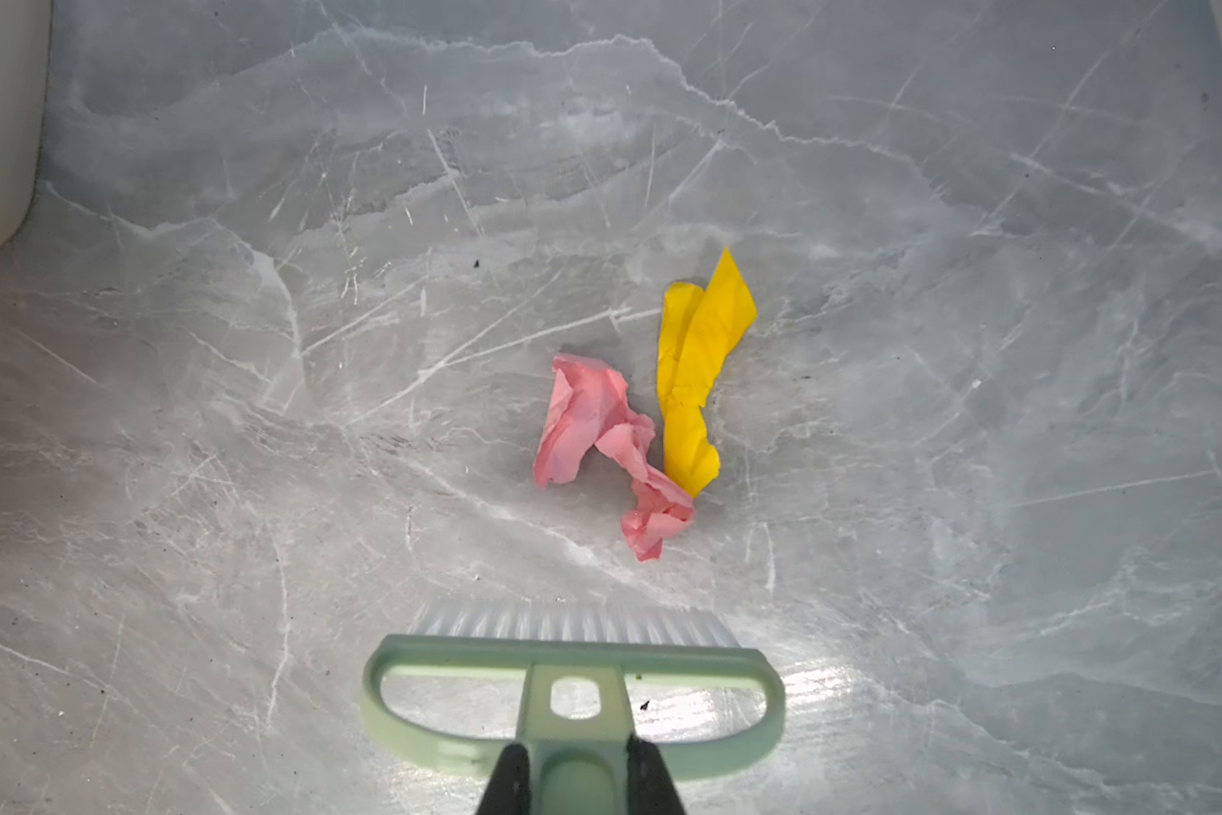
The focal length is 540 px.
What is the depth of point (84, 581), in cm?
28.5
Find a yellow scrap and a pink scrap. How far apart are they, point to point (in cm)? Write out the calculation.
Yellow scrap: at (697, 381), depth ≈ 21.4 cm
Pink scrap: at (588, 411), depth ≈ 22.6 cm
Difference across the image ≈ 4.4 cm
Depth difference = 22.6 - 21.4 = 1.2 cm
Straight-line distance = √(difference across the image² + depth difference²) = √(4.4² + 1.2²) = 4.6 cm
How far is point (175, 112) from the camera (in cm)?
26.3
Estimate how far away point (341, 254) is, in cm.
25.1
